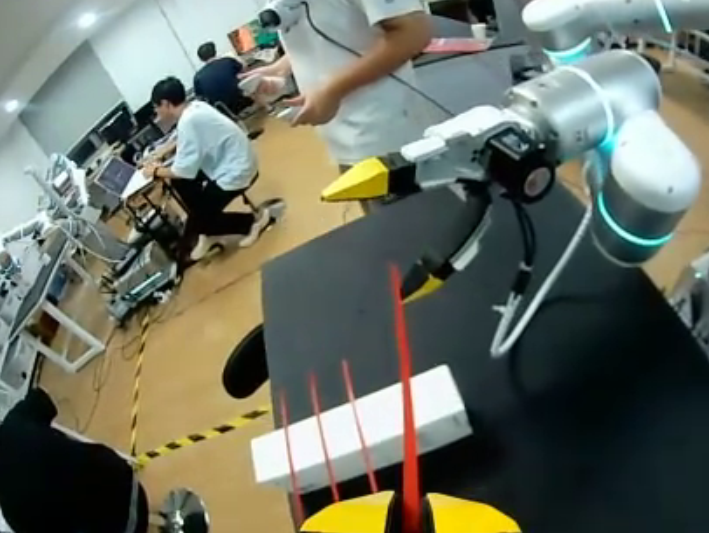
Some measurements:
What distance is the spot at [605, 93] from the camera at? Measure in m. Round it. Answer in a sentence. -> Along the camera's viewing axis, the spot at [605, 93] is 0.28 m out.
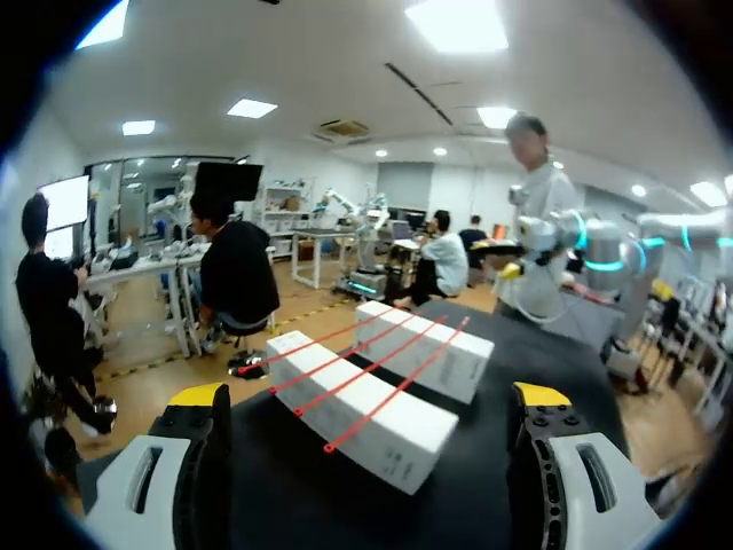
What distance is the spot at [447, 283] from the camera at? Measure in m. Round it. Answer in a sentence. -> Along the camera's viewing axis, the spot at [447, 283] is 2.26 m out.
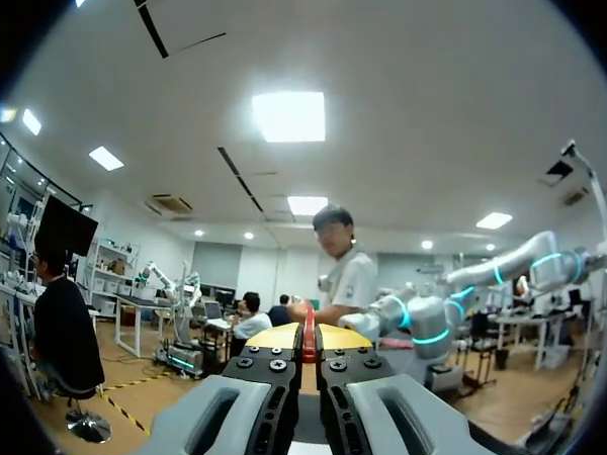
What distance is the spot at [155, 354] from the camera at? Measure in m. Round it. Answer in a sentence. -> Along the camera's viewing axis, the spot at [155, 354] is 1.91 m out.
